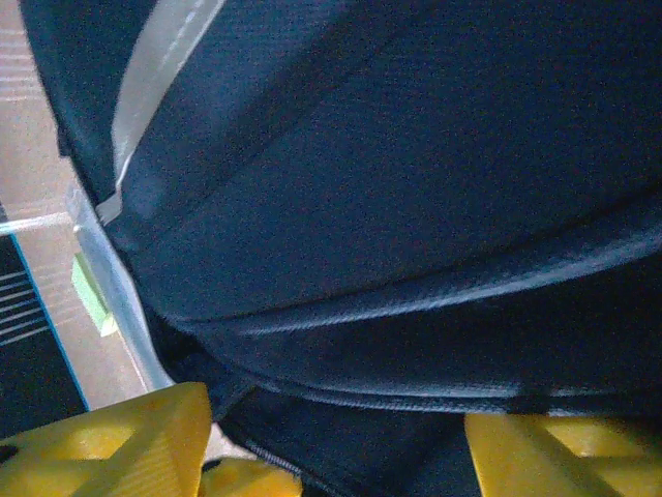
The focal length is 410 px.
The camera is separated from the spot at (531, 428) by 7 centimetres.
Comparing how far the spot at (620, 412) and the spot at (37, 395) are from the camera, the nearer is the spot at (620, 412).
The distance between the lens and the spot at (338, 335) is 9 centimetres.
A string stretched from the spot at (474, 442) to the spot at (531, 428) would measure 2 centimetres.
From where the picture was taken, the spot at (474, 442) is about 9 centimetres away.
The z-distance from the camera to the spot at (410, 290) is 8 centimetres.
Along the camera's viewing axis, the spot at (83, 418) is 7 centimetres out.
